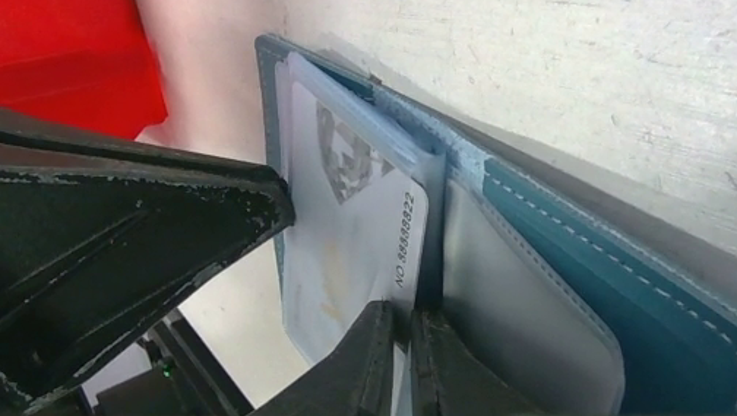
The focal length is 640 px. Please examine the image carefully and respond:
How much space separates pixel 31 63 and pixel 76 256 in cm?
14.1

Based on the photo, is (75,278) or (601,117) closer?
(601,117)

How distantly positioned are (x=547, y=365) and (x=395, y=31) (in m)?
0.07

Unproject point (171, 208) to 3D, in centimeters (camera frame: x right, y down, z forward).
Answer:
(-4.9, 0.0, 16.3)

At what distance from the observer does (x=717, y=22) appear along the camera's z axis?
0.250 feet

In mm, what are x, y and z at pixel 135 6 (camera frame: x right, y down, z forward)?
(-101, -88, 287)

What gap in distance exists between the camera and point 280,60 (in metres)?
0.17

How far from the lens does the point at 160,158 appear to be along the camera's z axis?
169mm

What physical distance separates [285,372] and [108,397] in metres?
0.24

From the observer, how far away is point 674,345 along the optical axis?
9.3 centimetres

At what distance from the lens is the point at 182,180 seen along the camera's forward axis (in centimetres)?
16.2

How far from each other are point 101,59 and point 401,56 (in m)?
0.19

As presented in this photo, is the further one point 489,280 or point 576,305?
point 489,280

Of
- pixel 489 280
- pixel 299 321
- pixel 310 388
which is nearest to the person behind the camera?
pixel 310 388

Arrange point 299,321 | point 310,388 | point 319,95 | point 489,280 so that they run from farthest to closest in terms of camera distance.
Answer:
point 299,321
point 319,95
point 489,280
point 310,388

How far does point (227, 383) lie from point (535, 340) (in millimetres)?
361

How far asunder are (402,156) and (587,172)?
0.135 ft

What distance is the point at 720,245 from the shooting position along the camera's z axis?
0.279 feet

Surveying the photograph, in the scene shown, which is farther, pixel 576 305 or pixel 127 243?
pixel 127 243

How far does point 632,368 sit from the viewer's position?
0.10m

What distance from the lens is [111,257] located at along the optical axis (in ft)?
0.53

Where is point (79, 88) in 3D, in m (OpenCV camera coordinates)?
(-0.121, -0.050, 0.278)

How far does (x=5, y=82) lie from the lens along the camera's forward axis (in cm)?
25.9
